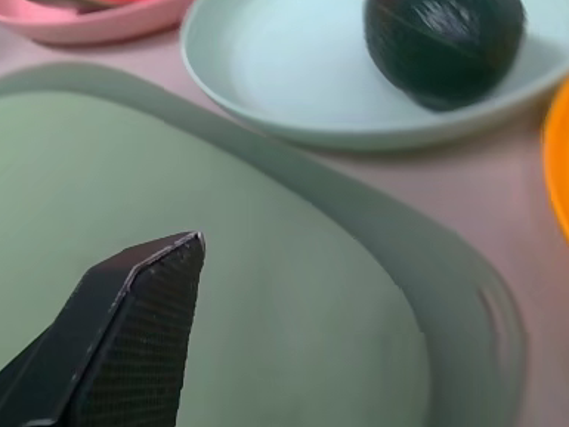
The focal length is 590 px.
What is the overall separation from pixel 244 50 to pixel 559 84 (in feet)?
0.51

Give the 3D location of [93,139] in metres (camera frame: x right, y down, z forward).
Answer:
(-0.087, -0.034, 0.278)

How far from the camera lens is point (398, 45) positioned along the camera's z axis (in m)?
0.21

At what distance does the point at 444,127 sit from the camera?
203 mm

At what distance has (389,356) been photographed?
165 mm

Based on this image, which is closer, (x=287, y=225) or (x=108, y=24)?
(x=287, y=225)

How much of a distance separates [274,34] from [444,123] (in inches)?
5.46

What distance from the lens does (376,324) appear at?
17.3 centimetres

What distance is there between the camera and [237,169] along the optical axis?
0.24 m

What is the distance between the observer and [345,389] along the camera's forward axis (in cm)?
16.1

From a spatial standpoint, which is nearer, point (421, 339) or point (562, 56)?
point (421, 339)

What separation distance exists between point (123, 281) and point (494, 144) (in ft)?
0.58

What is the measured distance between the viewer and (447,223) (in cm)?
19.6

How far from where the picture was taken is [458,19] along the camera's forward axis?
0.655 ft

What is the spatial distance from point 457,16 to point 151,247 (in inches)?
6.14

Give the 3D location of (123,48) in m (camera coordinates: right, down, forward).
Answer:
(-0.088, -0.092, 0.333)

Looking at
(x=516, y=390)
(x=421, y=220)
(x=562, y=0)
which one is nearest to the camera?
(x=516, y=390)

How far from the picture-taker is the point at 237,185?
232mm

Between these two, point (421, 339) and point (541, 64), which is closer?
point (421, 339)

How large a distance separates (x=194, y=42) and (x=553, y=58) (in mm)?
161

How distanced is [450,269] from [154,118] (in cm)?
16.0

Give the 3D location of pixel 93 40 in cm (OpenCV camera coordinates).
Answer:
(-10.5, -9.6, 33.5)

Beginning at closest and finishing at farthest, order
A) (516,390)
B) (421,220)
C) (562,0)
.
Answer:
(516,390)
(421,220)
(562,0)
